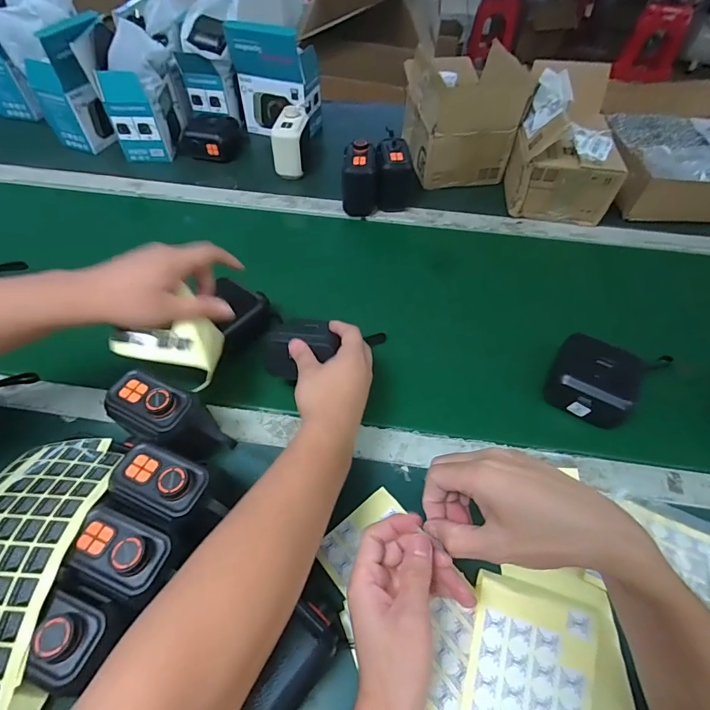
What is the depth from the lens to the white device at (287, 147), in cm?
76.2
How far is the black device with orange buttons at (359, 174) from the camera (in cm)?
69.6
